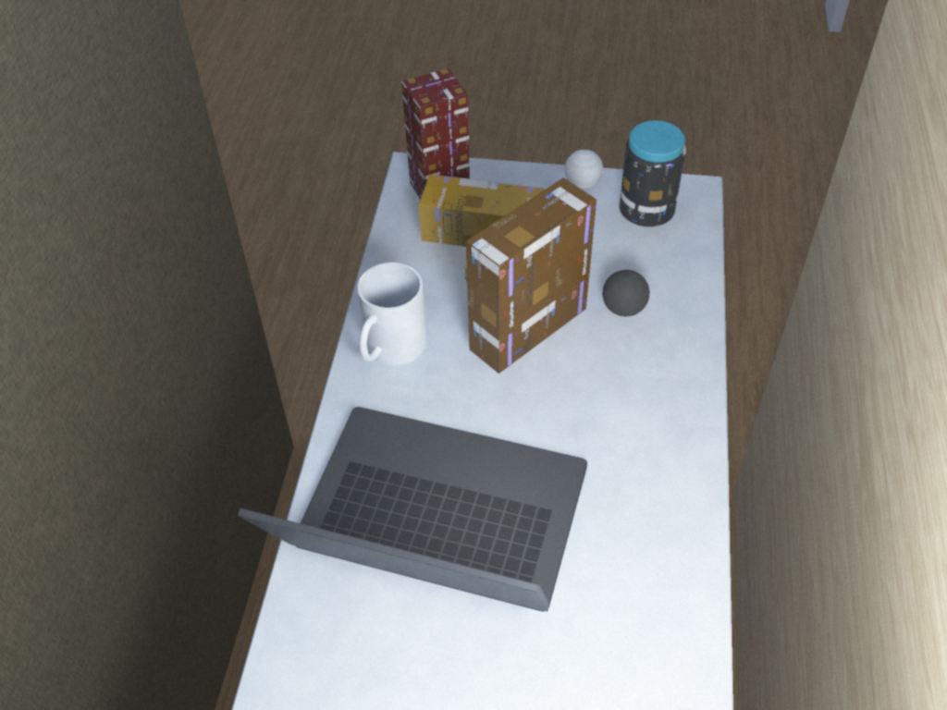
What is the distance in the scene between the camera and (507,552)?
4.096 feet

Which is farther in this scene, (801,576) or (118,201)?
(801,576)

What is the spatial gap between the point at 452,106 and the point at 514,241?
32.4 cm

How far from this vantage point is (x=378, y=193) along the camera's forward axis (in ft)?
10.045

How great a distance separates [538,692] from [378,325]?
0.514 m

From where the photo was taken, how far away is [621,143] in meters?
3.188

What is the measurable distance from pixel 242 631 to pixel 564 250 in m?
1.242

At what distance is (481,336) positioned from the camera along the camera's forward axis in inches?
55.69

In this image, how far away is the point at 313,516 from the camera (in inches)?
50.58

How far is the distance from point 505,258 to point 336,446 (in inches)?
12.80

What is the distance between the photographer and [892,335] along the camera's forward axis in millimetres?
1268

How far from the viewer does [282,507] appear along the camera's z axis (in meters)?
2.385

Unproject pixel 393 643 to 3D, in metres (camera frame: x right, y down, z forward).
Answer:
(-0.090, 0.326, 1.190)

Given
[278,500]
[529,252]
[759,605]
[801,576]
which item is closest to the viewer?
[529,252]

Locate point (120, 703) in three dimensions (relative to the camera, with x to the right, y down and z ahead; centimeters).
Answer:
(-54.3, 53.7, 162.2)

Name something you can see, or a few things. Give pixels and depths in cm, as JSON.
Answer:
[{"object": "ball", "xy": [625, 293], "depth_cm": 145.2}, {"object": "jar", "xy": [652, 173], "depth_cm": 153.1}]

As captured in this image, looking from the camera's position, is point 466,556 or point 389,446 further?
point 389,446

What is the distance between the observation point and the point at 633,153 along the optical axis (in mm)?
1531
